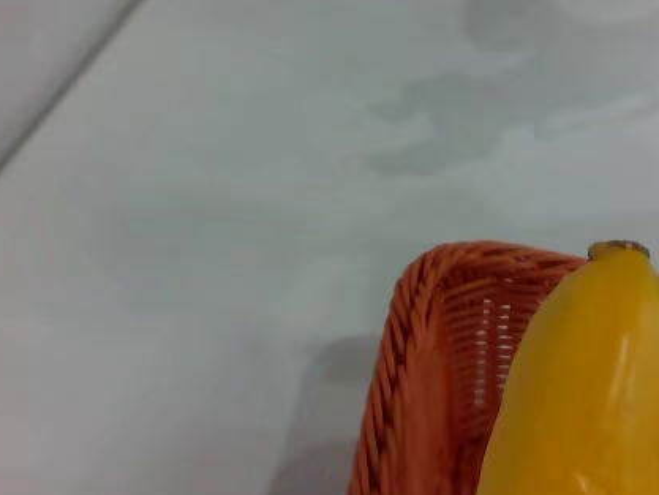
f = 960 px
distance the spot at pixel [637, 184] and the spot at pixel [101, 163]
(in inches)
about 11.8in

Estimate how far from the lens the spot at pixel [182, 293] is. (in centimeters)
about 48.5cm

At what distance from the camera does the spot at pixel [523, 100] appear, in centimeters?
about 58.5cm

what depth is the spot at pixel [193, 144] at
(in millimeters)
about 553mm

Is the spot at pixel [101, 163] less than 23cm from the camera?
no

